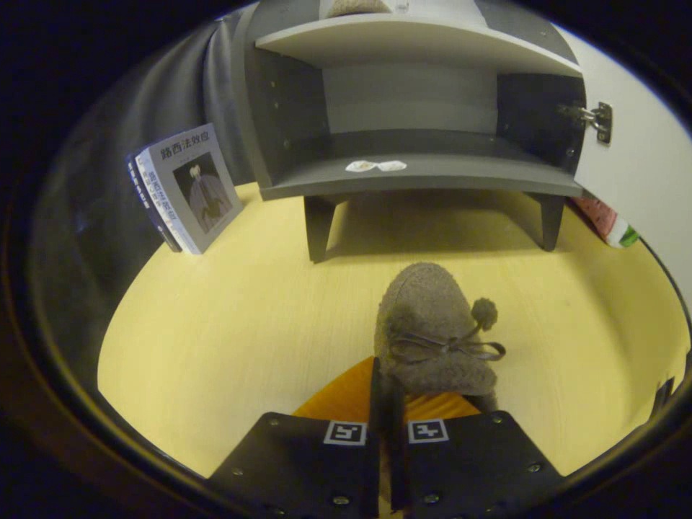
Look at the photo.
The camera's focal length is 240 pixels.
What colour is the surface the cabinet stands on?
Pale yellow
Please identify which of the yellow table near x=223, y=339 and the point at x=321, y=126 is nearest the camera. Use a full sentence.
Looking at the yellow table near x=223, y=339 and the point at x=321, y=126, what sits nearer the lens is the yellow table near x=223, y=339.
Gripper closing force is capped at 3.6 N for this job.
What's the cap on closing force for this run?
3.6 N
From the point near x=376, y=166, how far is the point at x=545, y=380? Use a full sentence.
A string stretched from the point near x=376, y=166 to the point at x=545, y=380 would measure 278 millimeters.
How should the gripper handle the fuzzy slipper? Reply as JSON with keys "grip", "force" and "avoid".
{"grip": "close on the soft body of the slipper", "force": "light to moderate", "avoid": "snagging the bow or pom-pom"}
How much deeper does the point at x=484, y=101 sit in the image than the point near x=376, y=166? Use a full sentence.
The difference in camera distance, the point at x=484, y=101 minus the point near x=376, y=166, is 105 millimeters.
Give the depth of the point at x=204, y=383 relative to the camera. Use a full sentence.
In camera coordinates, the point at x=204, y=383 has a depth of 184 millimeters.
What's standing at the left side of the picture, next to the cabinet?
It's a book with Chinese characters on its cover, standing upright.
